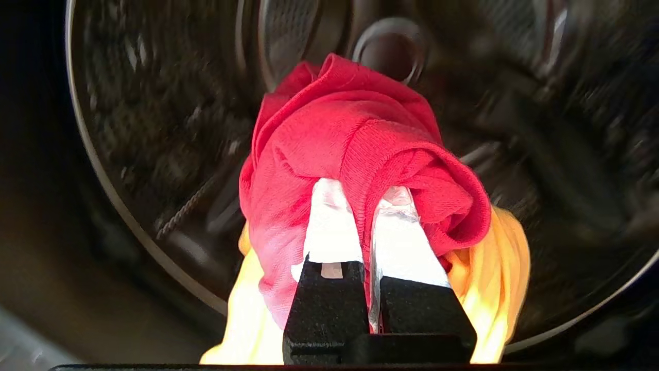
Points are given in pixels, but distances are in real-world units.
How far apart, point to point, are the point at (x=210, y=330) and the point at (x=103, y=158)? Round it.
18 centimetres
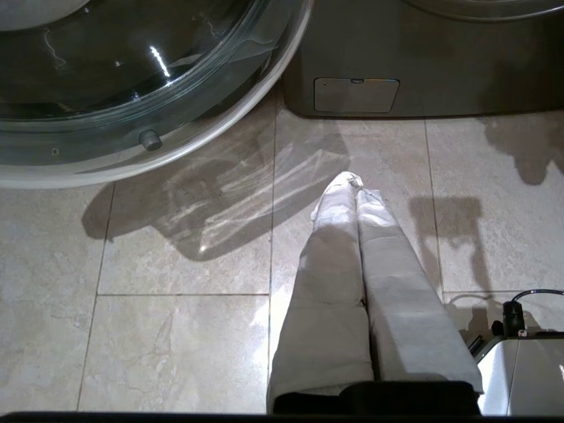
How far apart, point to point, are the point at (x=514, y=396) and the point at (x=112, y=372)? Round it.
66 centimetres
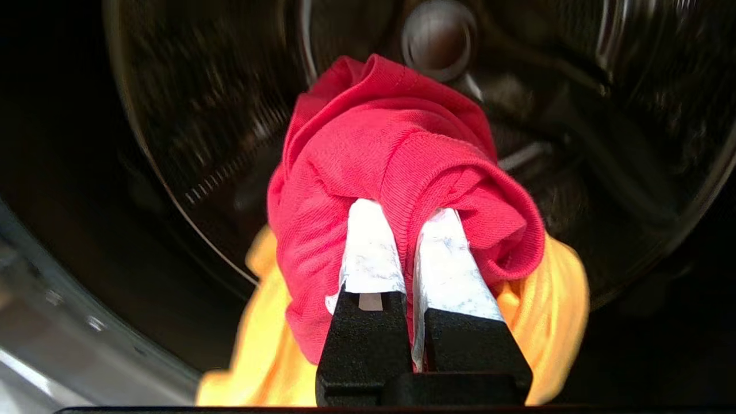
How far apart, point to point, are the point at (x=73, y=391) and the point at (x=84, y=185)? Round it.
17 centimetres
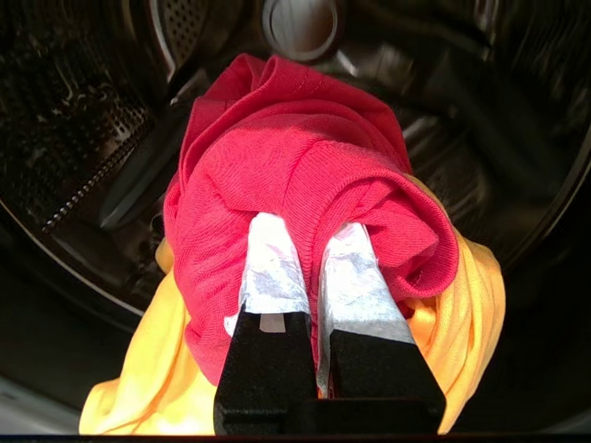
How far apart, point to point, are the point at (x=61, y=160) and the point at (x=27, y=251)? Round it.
16 centimetres
